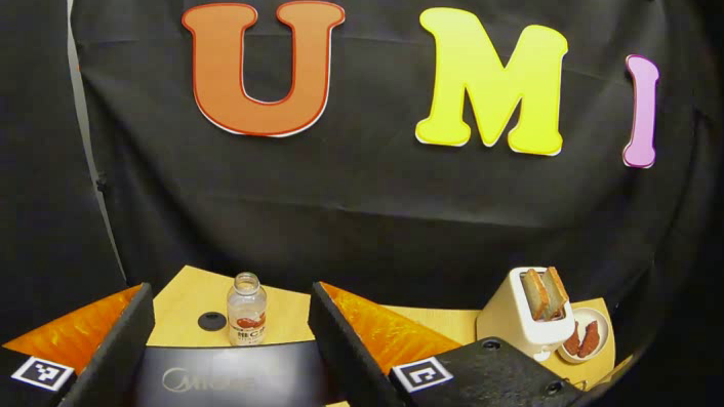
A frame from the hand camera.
1. What distance separates the spot at [491, 91] from the camera?
A) 26.9 centimetres B) 54.6 centimetres C) 13.3 centimetres
B)
2. How far from the spot at [227, 72] is the spot at [29, 62]?
A) 86.0 centimetres B) 43.6 centimetres
B)
3. Distance, the spot at [384, 31] to the spot at [385, 134]?
A) 11.0 centimetres B) 20.9 centimetres
B)
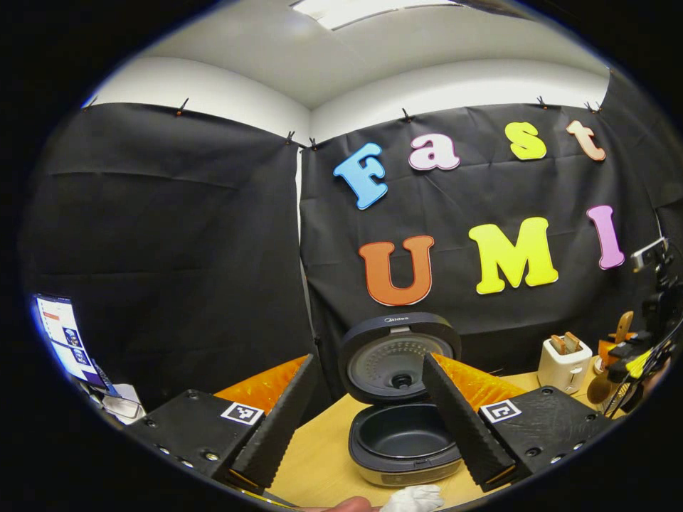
4. What distance separates the spot at [203, 336] from the camera?
A) 63.9 centimetres B) 35.8 centimetres
A)
5. How far from the spot at [501, 200] is the spot at [318, 325]?
A) 174.3 centimetres B) 98.4 centimetres C) 308.7 centimetres D) 547.0 centimetres
B)
6. Distance, the spot at [296, 233] to the spot at [360, 121]?
A) 212.5 centimetres B) 110.6 centimetres
B)
